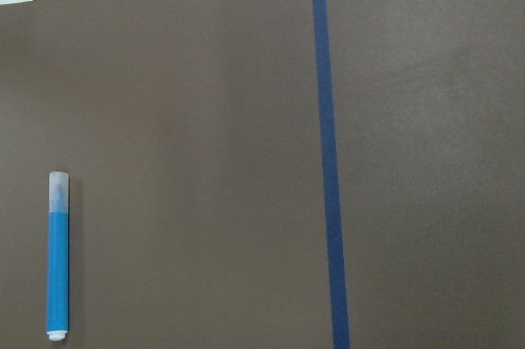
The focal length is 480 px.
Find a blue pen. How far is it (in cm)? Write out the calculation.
Pixel: (59, 180)
Edge pixels: (57, 341), (60, 173)
Size in pixels = √((60 - 57)² + (341 - 173)²) = 168 px
Real size ≈ 13.1 cm
Distance from the camera = focal length × real size / size in pixels = 480 × 13.1 / 168 = 37.4 cm
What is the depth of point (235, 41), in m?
0.38
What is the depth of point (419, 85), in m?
0.32
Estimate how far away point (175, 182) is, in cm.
36.1
